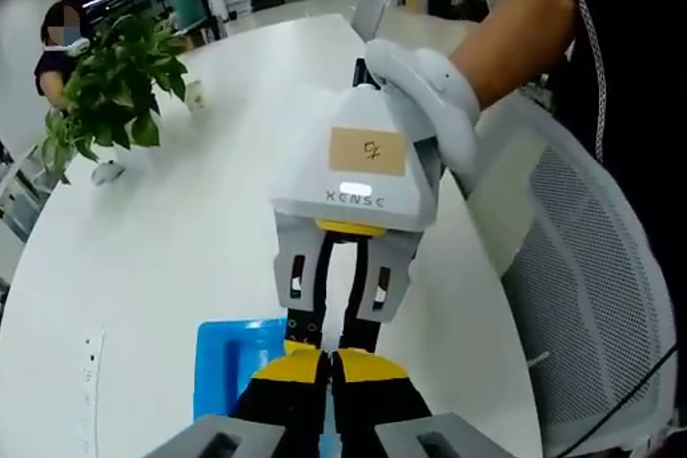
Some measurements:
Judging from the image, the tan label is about 2.5 cm long.
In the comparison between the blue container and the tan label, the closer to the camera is the tan label.
